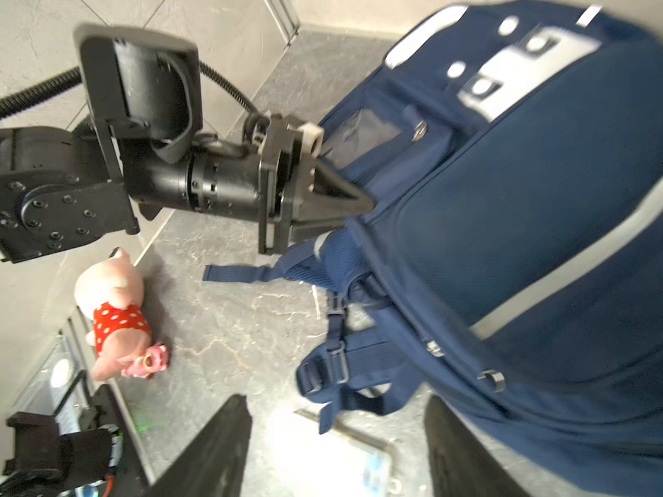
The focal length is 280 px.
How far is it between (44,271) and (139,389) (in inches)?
11.76

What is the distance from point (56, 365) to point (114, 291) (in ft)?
0.783

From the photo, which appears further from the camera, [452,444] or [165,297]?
[165,297]

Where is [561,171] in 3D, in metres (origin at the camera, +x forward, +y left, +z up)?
(0.202, -0.172, 0.054)

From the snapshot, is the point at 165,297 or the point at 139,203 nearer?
the point at 139,203

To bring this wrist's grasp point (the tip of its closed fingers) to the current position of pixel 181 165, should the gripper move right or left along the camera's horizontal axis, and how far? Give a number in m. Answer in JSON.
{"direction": "left", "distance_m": 0.112}

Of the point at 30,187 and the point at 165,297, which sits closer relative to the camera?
the point at 30,187

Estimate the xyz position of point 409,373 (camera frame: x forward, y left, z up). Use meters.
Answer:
(0.269, -0.076, -0.114)

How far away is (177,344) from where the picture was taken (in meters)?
0.442

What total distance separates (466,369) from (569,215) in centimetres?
12.5

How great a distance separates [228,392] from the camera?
0.376 metres

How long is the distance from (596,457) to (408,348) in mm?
115

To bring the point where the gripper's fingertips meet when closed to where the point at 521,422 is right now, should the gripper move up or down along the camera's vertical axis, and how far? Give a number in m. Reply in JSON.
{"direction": "down", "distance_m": 0.048}

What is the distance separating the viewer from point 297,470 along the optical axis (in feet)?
1.005

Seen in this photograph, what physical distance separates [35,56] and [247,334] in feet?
1.581

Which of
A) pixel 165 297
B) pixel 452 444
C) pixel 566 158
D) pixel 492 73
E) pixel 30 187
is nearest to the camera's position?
pixel 452 444

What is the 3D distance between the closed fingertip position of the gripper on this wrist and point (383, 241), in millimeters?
150

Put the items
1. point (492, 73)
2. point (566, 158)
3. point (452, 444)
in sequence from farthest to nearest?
1. point (492, 73)
2. point (566, 158)
3. point (452, 444)

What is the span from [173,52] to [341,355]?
275 mm

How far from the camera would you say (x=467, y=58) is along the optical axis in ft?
0.921

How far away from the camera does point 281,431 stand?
32.8cm

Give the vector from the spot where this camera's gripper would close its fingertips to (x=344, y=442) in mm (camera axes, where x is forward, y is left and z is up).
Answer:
(200, -13, -142)

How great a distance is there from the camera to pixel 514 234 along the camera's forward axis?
202mm

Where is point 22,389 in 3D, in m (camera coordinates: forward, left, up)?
(0.567, 0.612, -0.262)

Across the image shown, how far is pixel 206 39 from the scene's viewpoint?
54.8 cm

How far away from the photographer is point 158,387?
428mm

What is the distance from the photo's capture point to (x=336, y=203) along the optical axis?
9.41 inches
